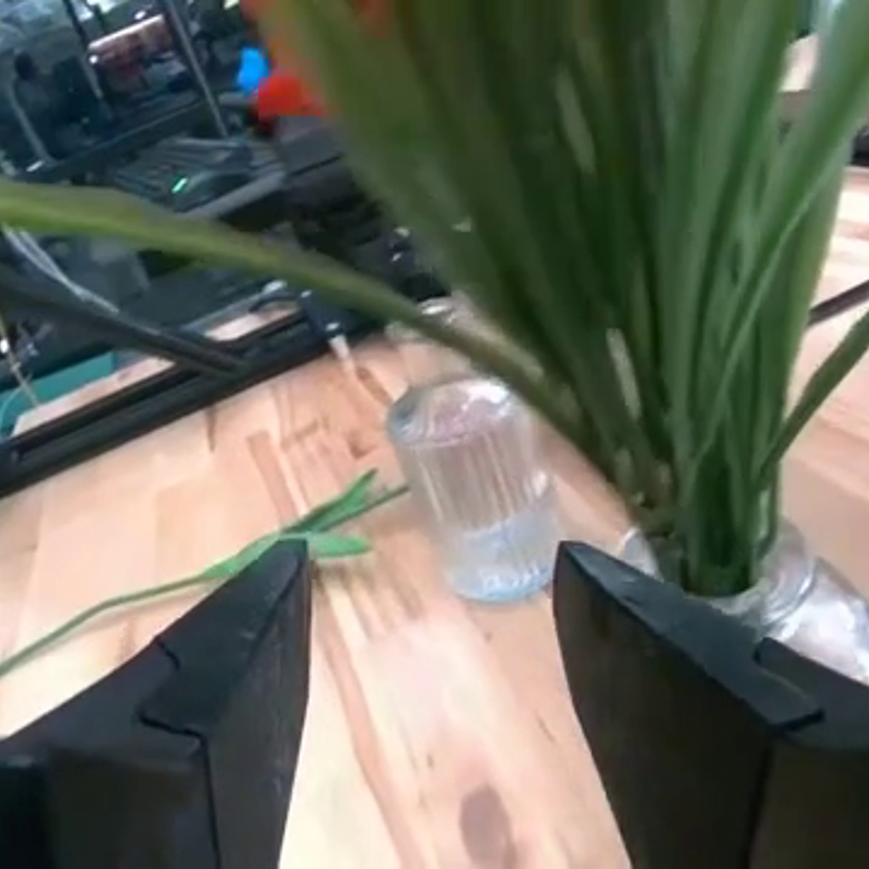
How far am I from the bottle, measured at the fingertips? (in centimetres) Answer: 19.6
